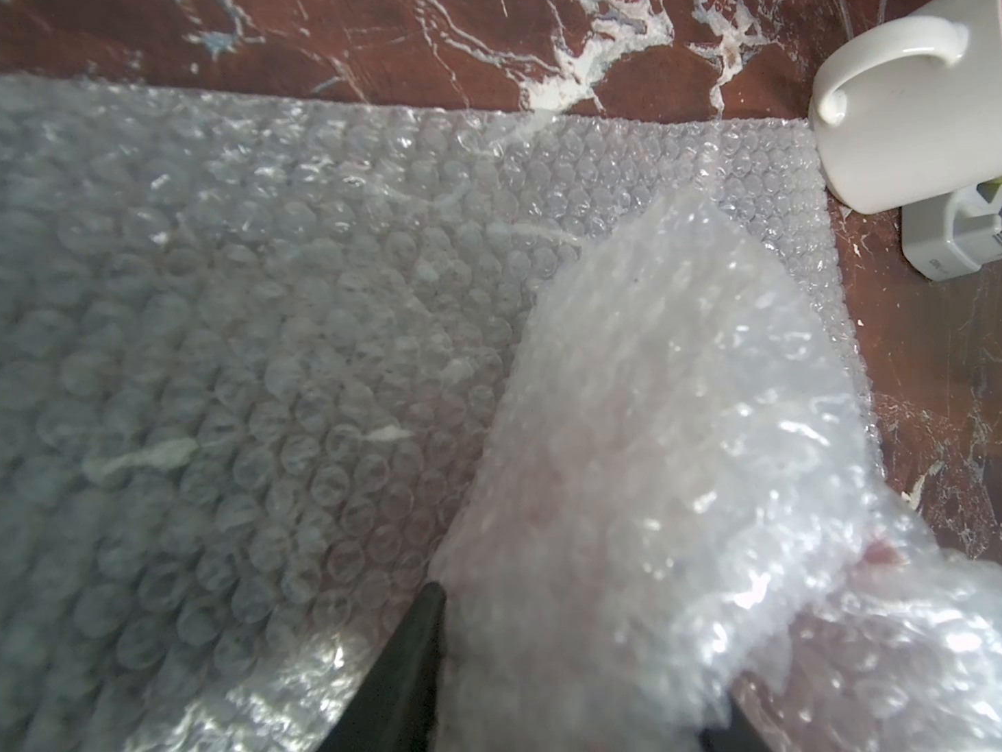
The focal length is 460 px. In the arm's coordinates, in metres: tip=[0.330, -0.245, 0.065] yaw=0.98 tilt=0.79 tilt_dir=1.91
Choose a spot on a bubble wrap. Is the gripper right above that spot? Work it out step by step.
Bubble wrap: pixel (207, 299)
Going straight down, the gripper lands at: (452, 540)
Error right in the image ~ -0.064 m
Error up in the image ~ 0.062 m
Image right, in the arm's axes = (cos(yaw), sin(yaw)) = (cos(0.98), sin(0.98)) = (0.557, 0.830)
Image up, in the arm's axes = (-sin(yaw), cos(yaw)) = (-0.830, 0.557)
Move = error right * image right + error up * image up = -0.064 * (0.557, 0.830) + 0.062 * (-0.830, 0.557) = (-0.087, -0.019) m
New position = tip + move = (0.330, -0.245) + (-0.087, -0.019) = (0.243, -0.264) m
Length of the move = sqrt((-0.087)**2 + (-0.019)**2) = 0.089 m
Lined up (within 0.02 m)? 0.089 >= 0.02, so no
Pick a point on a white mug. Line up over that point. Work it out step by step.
White mug: pixel (938, 110)
Going straight down, the gripper lands at: (452, 540)
Error right in the image ~ 0.199 m
Error up in the image ~ 0.158 m
Image right, in the arm's axes = (cos(yaw), sin(yaw)) = (cos(0.98), sin(0.98)) = (0.557, 0.830)
Image up, in the arm's axes = (-sin(yaw), cos(yaw)) = (-0.830, 0.557)
Move = error right * image right + error up * image up = 0.199 * (0.557, 0.830) + 0.158 * (-0.830, 0.557) = (-0.020, 0.253) m
New position = tip + move = (0.330, -0.245) + (-0.020, 0.253) = (0.310, 0.008) m
Length of the move = sqrt((-0.020)**2 + 0.253**2) = 0.254 m
Lined up before moving (within 0.02 m)? 0.254 >= 0.02, so no
